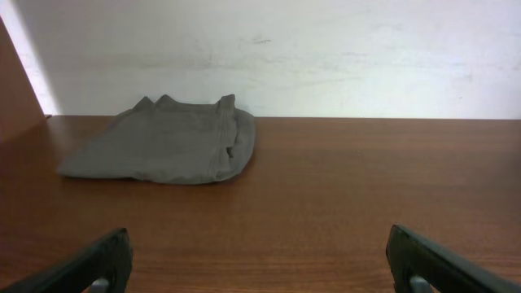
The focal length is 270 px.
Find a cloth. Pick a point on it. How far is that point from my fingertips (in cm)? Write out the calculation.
Where the fingertips would meet: pixel (259, 240), depth ≈ 9.5 cm
Cloth: pixel (174, 142), depth ≈ 46.9 cm
Ahead = object depth − fingertip depth = 46.9 − 9.5 = 37.4 cm
Right of the fingertips ≈ -15.4 cm
Down from the fingertips ≈ -4.1 cm
Straight-line distance = √(ahead² + right² + down²) = √(37.4² + (-15.4)² + (-4.1)²) = 40.7 cm
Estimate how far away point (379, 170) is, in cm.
43.4
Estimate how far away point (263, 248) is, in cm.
29.9
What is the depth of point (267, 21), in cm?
53.1
